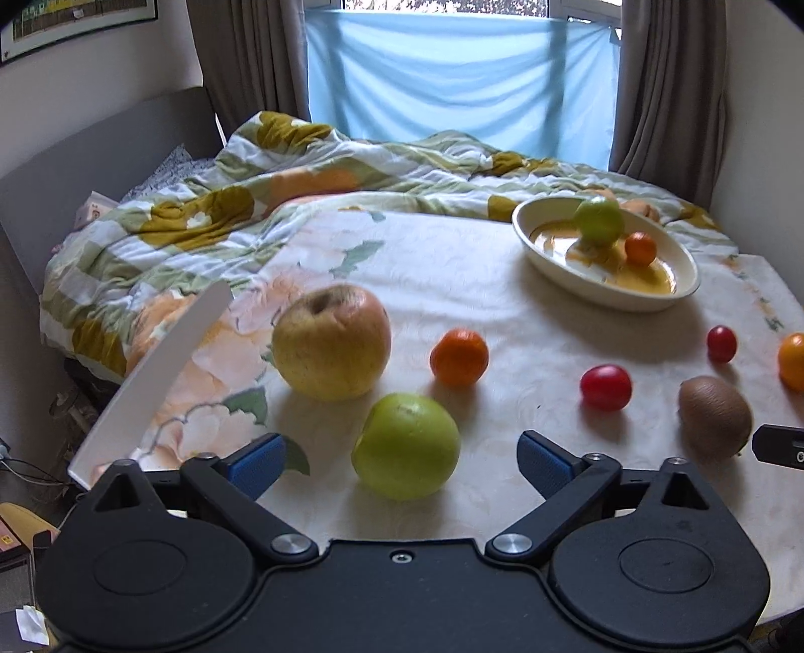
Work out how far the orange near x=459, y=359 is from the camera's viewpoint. 21.3 cm
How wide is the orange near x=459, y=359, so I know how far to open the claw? 3.2 cm
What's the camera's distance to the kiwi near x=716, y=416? 16.0 cm
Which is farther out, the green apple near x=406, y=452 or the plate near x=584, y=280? the plate
